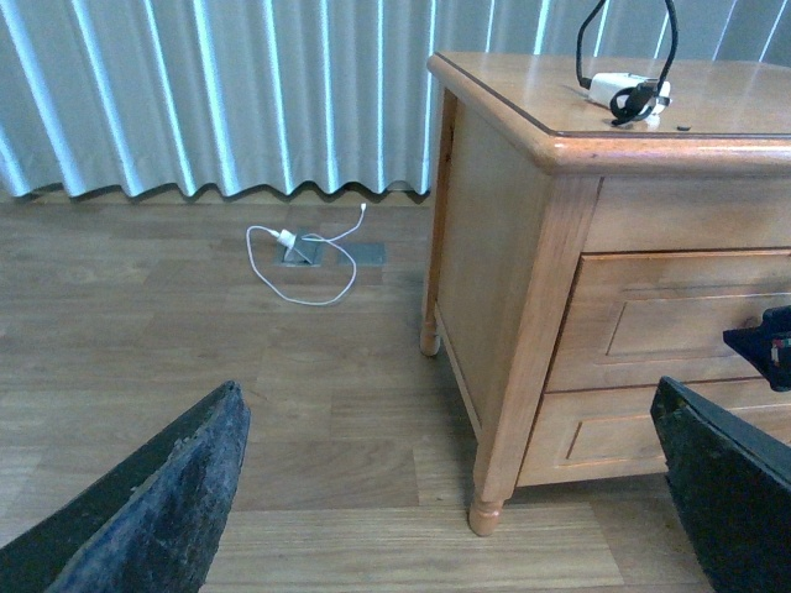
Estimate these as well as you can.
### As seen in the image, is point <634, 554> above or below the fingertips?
below

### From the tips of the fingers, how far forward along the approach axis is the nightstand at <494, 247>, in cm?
37.0 centimeters

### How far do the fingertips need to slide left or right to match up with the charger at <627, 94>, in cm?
right: 15.5 centimeters

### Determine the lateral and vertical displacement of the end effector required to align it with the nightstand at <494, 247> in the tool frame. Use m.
right: 0.090 meters, then down: 0.126 meters

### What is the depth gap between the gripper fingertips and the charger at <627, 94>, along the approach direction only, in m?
0.294 meters

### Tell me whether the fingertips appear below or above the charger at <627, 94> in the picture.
below

